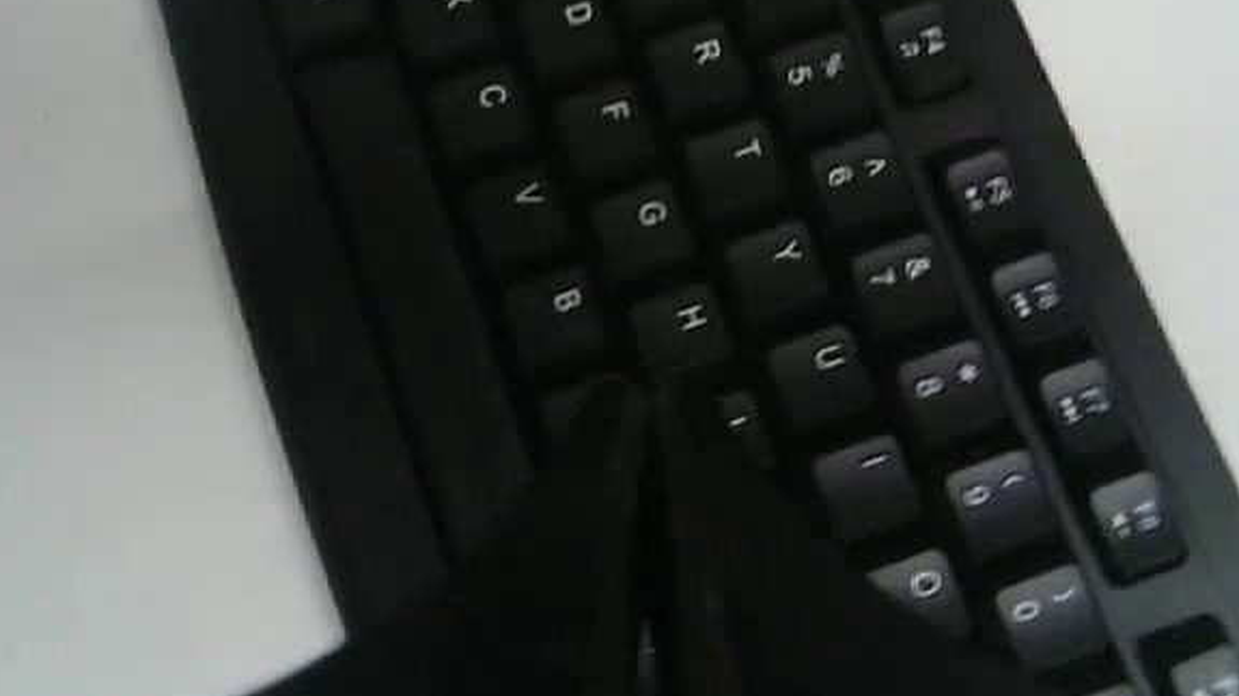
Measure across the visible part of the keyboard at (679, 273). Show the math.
Physical size ≈ 14.1 cm
Edges: (269, 398), (1078, 153)
Apparent size = √((1078 - 269)² + (398 - 153)²) = 845 px
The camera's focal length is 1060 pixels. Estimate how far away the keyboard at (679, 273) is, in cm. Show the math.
Distance = focal length · physical size / apparent size = 1060 · 14.1 / 845 = 17.7 cm
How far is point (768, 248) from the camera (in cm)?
17.4
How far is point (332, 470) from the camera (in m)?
0.172
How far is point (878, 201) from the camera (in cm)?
17.5
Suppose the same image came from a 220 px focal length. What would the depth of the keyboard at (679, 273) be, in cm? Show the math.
Distance = focal length · physical size / apparent size = 220 · 14.1 / 845 = 3.7 cm
